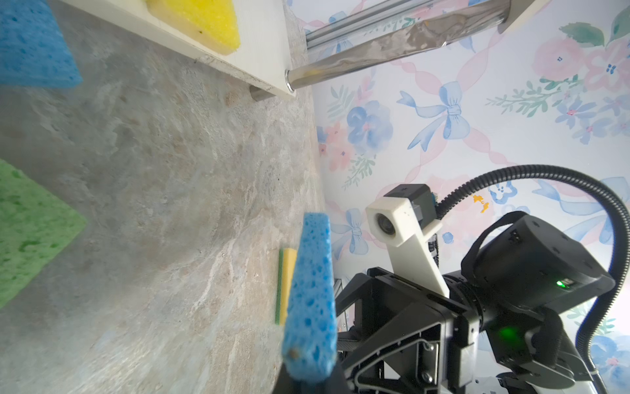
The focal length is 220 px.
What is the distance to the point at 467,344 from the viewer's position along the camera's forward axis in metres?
0.149

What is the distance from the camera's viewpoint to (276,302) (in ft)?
1.209

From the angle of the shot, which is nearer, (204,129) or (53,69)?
(53,69)

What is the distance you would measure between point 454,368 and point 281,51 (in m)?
0.383

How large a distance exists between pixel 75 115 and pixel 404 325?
26.5 centimetres

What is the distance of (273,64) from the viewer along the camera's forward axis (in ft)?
0.972

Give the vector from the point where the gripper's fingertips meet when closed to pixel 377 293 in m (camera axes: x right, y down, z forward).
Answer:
(0.063, 0.027, 0.107)

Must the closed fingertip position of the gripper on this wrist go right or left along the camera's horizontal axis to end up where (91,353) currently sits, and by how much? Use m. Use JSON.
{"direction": "left", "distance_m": 0.149}

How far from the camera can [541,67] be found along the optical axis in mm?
518

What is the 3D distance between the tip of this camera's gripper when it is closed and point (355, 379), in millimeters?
73

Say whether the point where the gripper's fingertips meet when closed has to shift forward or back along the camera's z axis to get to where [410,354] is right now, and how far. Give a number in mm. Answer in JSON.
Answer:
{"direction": "forward", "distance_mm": 61}

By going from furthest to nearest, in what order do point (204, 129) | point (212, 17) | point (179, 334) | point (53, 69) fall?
point (204, 129)
point (179, 334)
point (212, 17)
point (53, 69)

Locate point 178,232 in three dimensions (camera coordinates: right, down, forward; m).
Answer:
(-0.130, 0.028, 0.218)

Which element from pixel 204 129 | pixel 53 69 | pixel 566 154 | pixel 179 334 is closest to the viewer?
pixel 53 69

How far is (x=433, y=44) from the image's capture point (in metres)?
0.265

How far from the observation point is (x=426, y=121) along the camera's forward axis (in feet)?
2.019

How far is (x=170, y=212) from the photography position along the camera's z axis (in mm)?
212

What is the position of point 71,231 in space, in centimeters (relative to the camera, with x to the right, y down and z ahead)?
(-14.4, 1.6, 13.3)

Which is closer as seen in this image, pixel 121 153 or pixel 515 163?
pixel 121 153

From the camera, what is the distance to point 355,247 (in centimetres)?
72.4

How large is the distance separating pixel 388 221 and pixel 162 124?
0.223 metres

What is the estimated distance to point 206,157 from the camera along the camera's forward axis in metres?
0.259

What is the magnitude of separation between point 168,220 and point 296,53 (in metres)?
0.512

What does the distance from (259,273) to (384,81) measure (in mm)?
609

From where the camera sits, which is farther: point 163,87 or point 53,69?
point 163,87

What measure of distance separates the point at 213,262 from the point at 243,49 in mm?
222

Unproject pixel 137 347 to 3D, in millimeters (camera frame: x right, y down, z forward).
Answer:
(-138, 109, 177)
